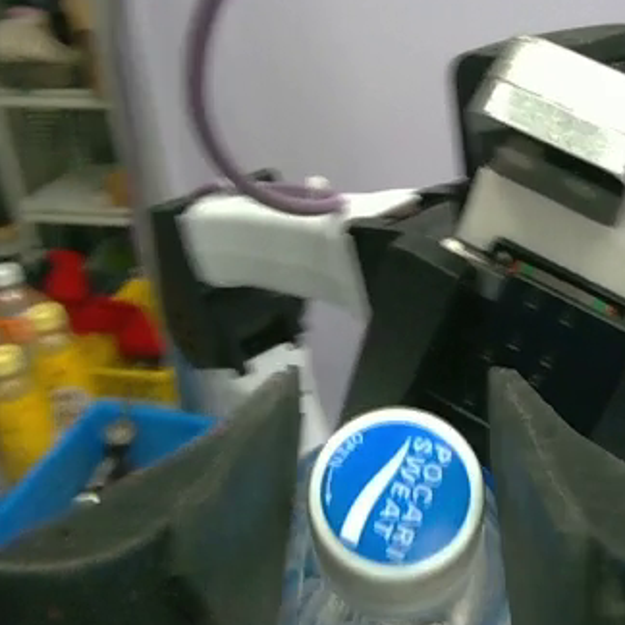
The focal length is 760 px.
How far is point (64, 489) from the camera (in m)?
0.766
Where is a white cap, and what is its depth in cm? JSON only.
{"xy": [396, 483], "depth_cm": 12.1}
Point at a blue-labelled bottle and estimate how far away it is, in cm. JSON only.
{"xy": [396, 620], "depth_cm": 13.2}
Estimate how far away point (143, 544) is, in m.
0.069
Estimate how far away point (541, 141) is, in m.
0.174
